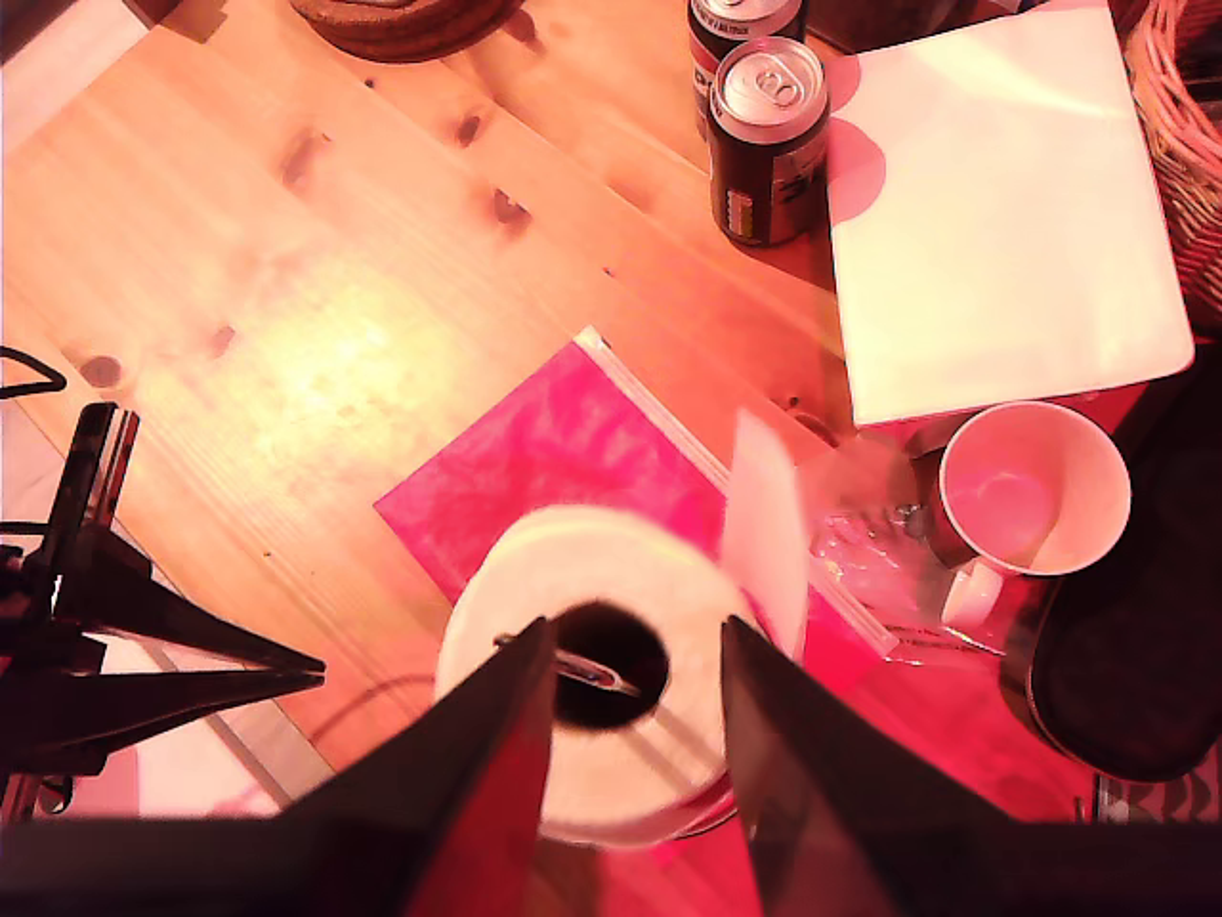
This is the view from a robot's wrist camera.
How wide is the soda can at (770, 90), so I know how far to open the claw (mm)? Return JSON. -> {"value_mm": 61}
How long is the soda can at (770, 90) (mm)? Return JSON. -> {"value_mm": 113}
